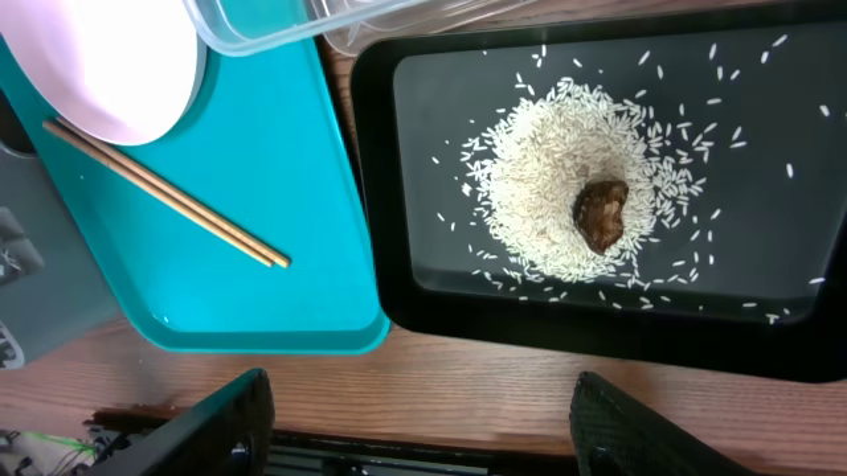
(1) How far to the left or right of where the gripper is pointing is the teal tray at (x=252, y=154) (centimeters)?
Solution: I'd say 13.1cm left.
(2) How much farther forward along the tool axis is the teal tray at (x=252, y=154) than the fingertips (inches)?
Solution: 10.0in along the approach axis.
